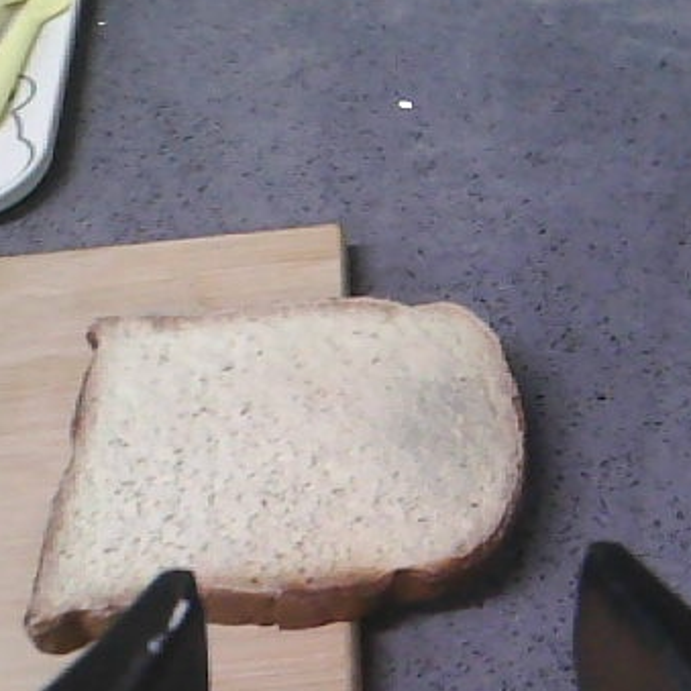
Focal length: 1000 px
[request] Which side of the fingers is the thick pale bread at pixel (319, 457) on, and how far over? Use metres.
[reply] left: 0.022 meters
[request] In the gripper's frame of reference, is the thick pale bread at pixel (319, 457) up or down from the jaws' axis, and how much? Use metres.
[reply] down: 0.061 meters
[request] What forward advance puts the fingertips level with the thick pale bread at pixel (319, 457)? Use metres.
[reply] around 0.169 meters
